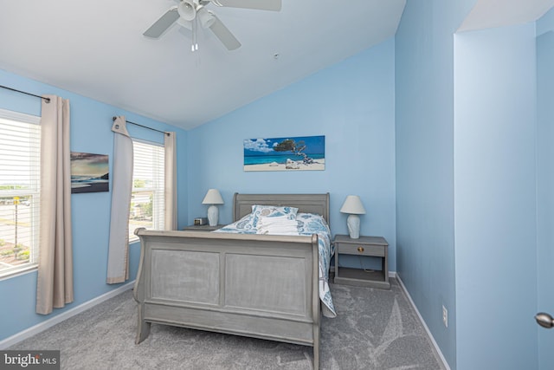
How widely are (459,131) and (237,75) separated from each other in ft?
8.72

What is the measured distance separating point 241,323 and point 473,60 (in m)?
2.40

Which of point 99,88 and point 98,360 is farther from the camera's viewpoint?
point 99,88

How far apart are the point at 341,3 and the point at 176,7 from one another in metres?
1.76

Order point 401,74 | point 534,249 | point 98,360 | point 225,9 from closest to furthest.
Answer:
point 534,249 → point 98,360 → point 225,9 → point 401,74

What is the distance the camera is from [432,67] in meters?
1.97

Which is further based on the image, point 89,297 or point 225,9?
point 89,297

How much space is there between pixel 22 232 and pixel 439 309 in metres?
3.53

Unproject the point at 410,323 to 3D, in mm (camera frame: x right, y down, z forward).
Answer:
(1264, 1309, 2332)

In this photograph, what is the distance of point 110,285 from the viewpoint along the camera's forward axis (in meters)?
2.95

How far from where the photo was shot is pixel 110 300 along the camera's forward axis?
2873 millimetres

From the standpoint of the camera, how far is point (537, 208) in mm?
1476

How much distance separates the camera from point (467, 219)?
1519mm

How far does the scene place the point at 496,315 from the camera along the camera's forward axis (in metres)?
1.50

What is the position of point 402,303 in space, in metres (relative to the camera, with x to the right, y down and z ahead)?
(1.40, 1.32, 2.75)

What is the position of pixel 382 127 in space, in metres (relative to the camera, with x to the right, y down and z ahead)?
(1.54, -0.84, 3.62)

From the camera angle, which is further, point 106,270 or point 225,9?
point 106,270

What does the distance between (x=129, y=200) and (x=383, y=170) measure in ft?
11.4

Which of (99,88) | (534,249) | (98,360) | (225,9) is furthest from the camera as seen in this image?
(99,88)

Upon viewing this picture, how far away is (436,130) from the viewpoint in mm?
1880

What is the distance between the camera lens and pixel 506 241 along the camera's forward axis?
4.90 ft

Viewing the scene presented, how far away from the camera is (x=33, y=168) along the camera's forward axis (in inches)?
89.0

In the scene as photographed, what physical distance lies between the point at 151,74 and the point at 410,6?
288 centimetres
